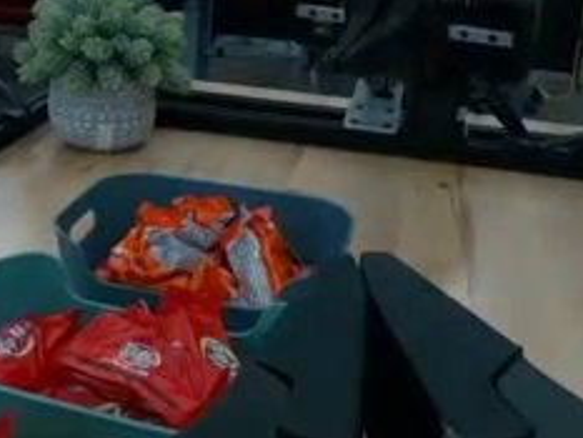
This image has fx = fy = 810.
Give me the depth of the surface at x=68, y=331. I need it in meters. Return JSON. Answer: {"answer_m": 0.364}
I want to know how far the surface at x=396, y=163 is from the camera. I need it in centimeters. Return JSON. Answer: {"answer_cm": 73.6}
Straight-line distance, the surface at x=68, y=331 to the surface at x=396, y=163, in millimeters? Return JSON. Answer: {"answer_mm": 432}
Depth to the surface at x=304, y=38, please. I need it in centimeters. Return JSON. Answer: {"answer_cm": 63.3}
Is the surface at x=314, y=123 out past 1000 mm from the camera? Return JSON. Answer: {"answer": false}
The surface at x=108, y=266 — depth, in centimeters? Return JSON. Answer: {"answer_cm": 42.3}
